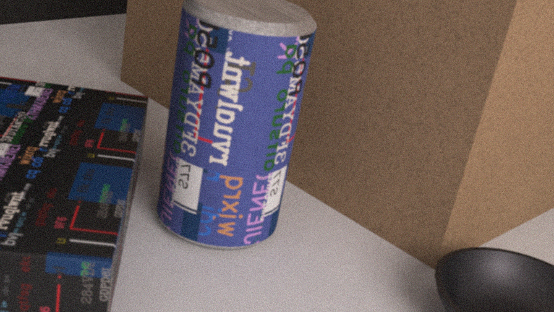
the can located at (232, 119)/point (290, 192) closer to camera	can located at (232, 119)
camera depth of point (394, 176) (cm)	41.5
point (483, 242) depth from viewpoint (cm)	44.3
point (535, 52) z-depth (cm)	38.5
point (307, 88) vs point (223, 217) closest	point (223, 217)
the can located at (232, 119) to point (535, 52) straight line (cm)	16.2
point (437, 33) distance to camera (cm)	37.9
